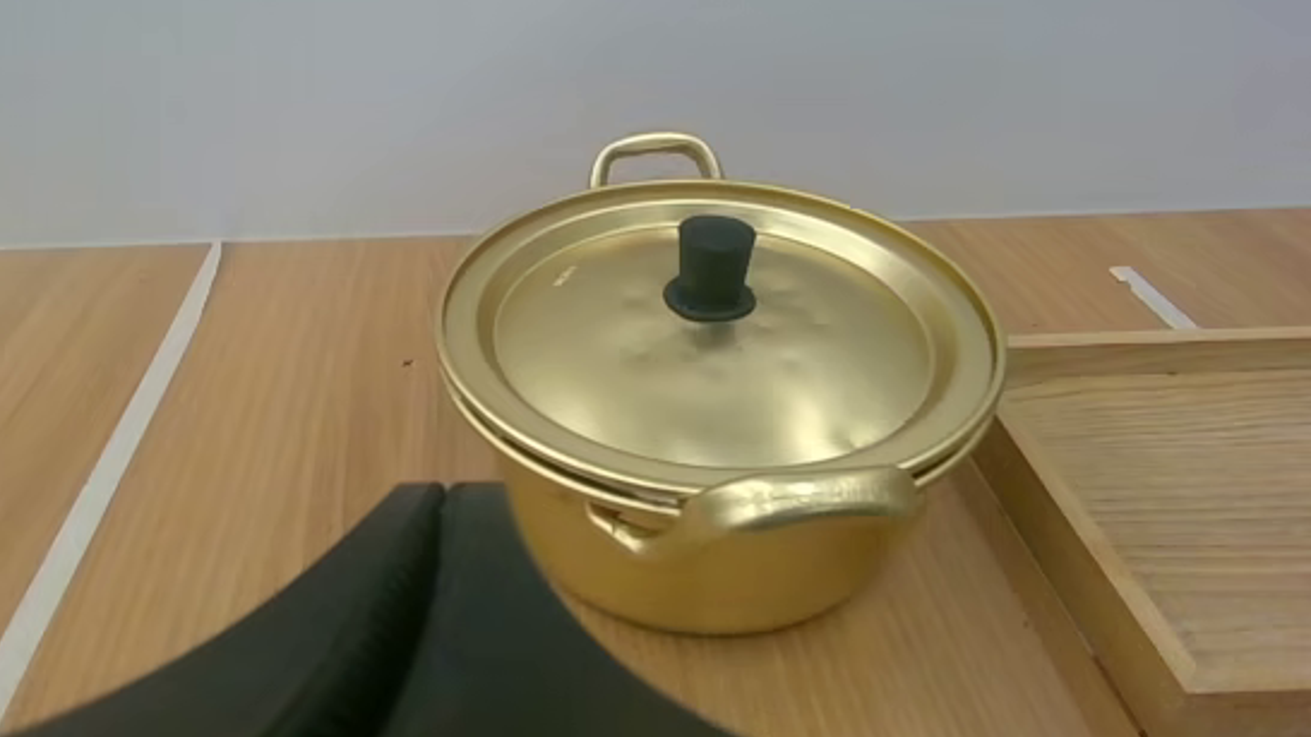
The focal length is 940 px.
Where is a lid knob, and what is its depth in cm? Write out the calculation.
Pixel: (704, 294)
Edges: (710, 217), (710, 320)
Span in the image = 320 - 217 = 103 px
True span ≈ 3.1 cm
Depth = focal length · true span / span in the image = 940 · 3.1 / 103 = 28.3 cm
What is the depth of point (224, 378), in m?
0.39
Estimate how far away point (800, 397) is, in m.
0.25
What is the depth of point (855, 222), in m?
0.34
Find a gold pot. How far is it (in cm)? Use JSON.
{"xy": [721, 378], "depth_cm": 25.7}
